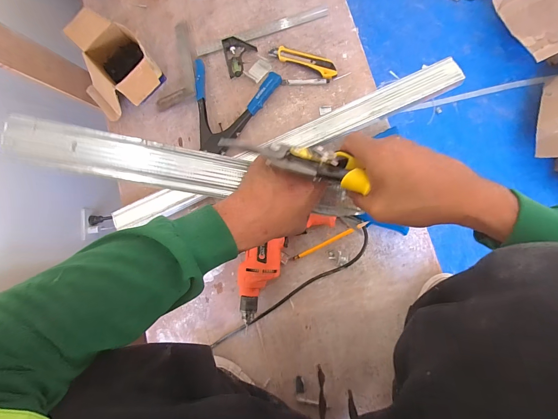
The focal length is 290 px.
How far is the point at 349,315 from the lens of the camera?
561mm

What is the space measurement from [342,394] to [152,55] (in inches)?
31.63

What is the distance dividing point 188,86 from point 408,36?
1115 millimetres

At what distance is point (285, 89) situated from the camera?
0.61m

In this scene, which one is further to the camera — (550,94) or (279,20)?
(550,94)

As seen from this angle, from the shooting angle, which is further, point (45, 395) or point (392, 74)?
point (392, 74)

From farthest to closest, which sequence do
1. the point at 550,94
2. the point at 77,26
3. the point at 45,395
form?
1. the point at 550,94
2. the point at 77,26
3. the point at 45,395

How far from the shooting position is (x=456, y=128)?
1.23m

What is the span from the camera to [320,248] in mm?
572

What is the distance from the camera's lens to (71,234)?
3.657 ft

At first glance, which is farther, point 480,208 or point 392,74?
point 392,74

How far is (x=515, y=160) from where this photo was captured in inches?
46.34

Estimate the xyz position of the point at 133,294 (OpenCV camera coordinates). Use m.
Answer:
(-0.112, 0.065, 0.222)

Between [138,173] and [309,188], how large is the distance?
7.47 inches

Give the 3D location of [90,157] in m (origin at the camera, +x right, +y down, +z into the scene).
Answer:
(-0.199, -0.055, 0.300)

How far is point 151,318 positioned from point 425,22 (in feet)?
5.11

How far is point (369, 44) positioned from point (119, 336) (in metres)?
1.42

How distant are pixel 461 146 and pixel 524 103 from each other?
0.940 ft

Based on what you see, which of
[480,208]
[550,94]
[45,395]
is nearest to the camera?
[45,395]

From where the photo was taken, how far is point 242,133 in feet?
1.99

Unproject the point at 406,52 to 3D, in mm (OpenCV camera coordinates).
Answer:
(562, -697, 1277)

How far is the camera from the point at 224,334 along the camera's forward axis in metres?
0.58

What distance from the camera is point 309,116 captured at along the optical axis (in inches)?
23.67
